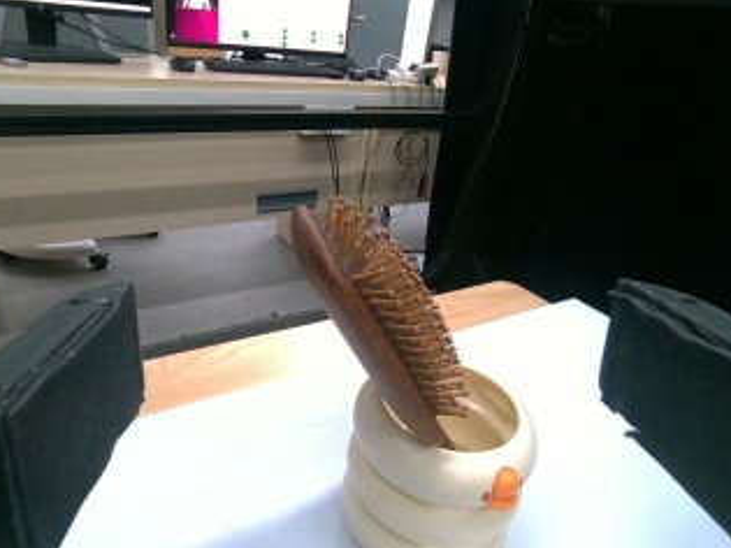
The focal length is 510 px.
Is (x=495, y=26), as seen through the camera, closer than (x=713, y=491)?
No

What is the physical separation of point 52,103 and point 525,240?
1.373 metres

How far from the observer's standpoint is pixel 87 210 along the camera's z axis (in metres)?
1.250

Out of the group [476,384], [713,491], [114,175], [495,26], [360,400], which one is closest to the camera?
[713,491]

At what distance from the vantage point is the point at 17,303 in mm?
1493

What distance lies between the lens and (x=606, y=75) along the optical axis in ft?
4.432

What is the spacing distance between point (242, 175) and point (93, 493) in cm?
123.3

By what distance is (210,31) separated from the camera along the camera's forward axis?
151.2 centimetres

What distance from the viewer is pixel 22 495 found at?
56 mm

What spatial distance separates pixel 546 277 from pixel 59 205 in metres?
1.411

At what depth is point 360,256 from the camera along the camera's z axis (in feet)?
0.660

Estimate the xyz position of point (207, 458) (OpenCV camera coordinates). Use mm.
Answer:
(-112, 131, 347)

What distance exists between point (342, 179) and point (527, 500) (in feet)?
4.493

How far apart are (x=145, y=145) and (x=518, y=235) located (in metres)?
1.138

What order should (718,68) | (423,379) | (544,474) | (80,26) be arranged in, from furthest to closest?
(80,26)
(718,68)
(544,474)
(423,379)

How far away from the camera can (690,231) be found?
1248 millimetres

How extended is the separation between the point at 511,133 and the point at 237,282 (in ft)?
3.423

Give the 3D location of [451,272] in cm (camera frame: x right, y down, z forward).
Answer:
(26.2, -0.4, 159.8)

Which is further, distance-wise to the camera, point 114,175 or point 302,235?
point 114,175

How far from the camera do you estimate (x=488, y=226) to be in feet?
5.115

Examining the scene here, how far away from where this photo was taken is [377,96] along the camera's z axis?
153.3 centimetres

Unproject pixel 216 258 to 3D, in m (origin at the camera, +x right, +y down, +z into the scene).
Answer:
(-0.592, -0.060, 1.955)
